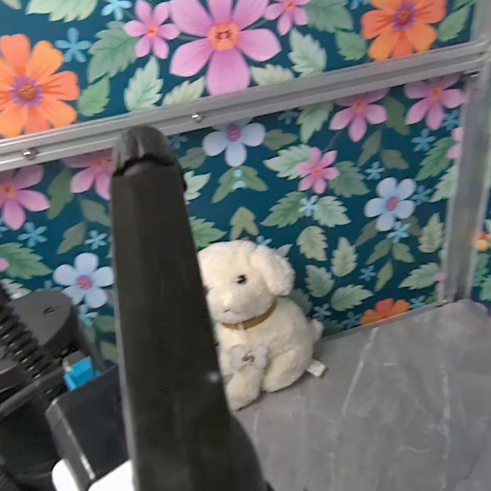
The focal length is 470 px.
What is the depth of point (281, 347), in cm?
67.7
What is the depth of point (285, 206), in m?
0.708
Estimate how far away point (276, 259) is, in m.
0.645
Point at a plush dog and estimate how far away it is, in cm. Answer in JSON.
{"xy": [265, 331], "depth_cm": 66.6}
